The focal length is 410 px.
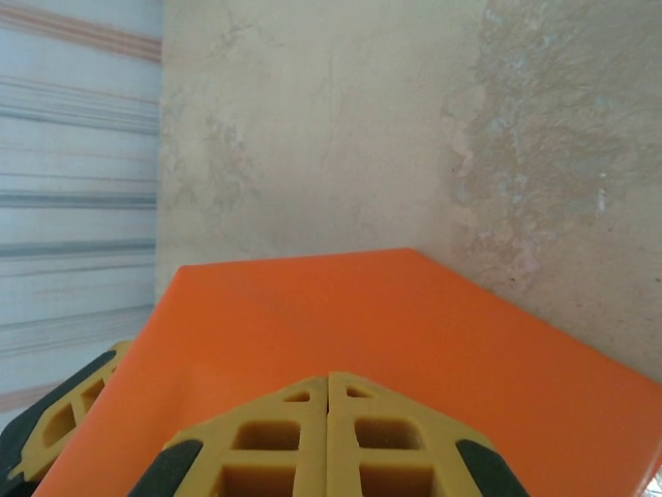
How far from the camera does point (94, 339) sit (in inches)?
25.62

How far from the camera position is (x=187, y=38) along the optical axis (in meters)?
0.496

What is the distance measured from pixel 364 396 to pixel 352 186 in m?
0.229

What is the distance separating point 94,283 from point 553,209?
0.644 metres

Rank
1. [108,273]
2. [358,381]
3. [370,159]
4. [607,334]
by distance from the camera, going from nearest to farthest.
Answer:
[358,381] < [607,334] < [370,159] < [108,273]

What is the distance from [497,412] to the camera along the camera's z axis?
131 millimetres

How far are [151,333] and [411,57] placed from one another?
218 mm

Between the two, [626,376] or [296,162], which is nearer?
[626,376]

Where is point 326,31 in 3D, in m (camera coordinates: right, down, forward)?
(-0.002, -0.163, 0.309)

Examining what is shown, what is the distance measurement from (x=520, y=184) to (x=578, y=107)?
4.2cm

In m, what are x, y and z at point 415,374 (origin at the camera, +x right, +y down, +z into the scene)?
(0.029, 0.043, 0.136)

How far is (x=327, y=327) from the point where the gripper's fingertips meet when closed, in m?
0.053

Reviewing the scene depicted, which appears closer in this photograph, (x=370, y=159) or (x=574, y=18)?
(x=574, y=18)

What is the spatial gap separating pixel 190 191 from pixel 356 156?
291 millimetres

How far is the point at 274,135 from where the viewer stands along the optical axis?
0.367m

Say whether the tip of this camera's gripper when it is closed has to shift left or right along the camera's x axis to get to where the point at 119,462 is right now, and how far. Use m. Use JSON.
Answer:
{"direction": "left", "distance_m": 0.053}

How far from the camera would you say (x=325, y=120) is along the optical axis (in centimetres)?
31.5

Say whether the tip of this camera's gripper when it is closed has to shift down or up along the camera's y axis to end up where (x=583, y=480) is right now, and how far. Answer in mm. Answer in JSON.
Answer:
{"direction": "down", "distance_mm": 34}

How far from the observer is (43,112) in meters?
0.532

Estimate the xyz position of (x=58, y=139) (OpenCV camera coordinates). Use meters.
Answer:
(-0.368, -0.145, 0.550)

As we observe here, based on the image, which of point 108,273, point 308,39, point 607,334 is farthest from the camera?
point 108,273

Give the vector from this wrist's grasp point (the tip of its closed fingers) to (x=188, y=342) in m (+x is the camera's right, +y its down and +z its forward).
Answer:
(-0.045, -0.004, 0.034)

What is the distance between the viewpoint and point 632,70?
6.67 inches

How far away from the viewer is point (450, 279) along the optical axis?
0.228m

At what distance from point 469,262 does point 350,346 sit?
0.391 feet

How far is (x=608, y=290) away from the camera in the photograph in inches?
7.10

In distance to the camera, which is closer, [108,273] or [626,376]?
[626,376]
